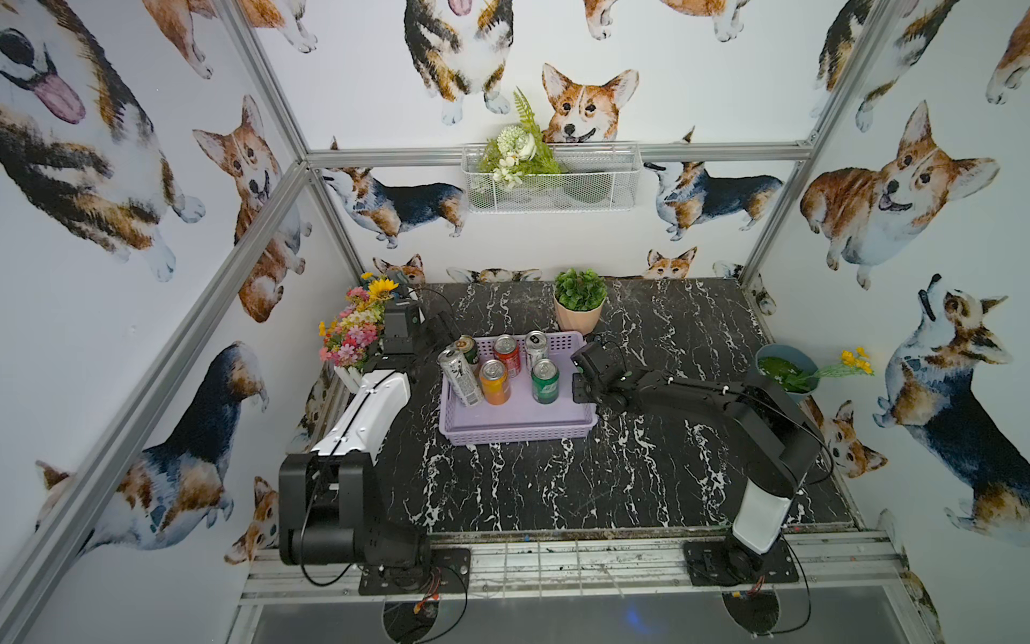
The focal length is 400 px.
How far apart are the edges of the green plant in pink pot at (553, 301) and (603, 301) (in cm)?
12.8
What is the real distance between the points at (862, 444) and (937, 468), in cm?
17.8
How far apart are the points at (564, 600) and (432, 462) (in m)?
0.380
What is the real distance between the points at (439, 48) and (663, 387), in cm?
77.4
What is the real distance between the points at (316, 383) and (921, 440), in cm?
127.5
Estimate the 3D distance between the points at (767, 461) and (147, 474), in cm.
82.7
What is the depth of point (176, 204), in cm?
61.3
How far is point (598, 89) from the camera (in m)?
0.861
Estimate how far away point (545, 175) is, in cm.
85.2
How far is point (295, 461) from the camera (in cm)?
44.2
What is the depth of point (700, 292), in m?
1.222
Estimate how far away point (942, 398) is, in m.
0.681
